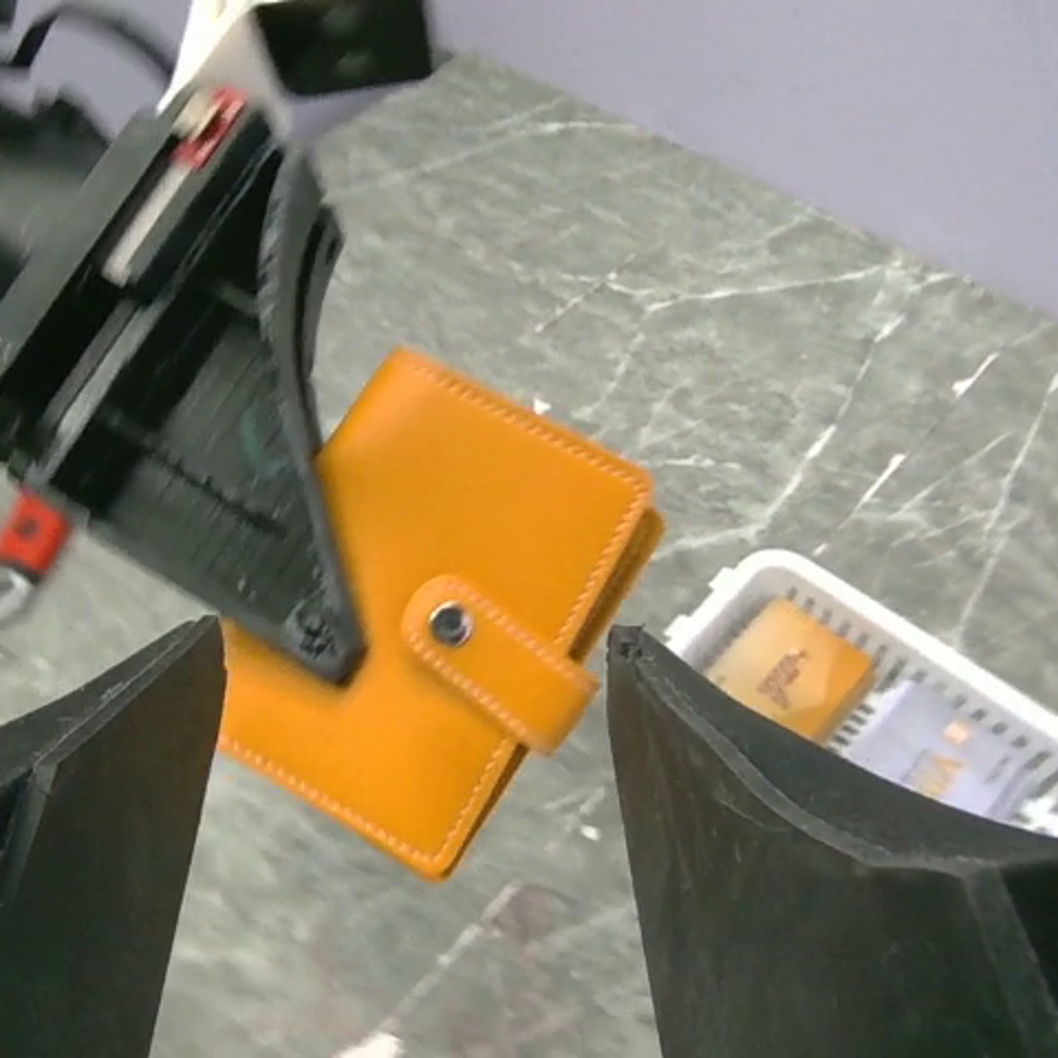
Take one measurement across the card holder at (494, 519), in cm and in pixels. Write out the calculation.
Real span ≈ 10.5 cm
Edges: (329, 811), (540, 417)
Span in the image = √((540 − 329)² + (811 − 417)²) = 447 px
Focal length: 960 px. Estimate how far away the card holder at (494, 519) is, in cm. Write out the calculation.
Distance = focal length × real span ÷ span in the image = 960 × 10.5 ÷ 447 = 22.6 cm
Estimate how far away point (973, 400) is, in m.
0.565
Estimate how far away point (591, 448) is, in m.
0.225
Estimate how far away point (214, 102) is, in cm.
20.9
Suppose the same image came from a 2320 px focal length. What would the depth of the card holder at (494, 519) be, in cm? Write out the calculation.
Distance = focal length × real span ÷ span in the image = 2320 × 10.5 ÷ 447 = 54.5 cm
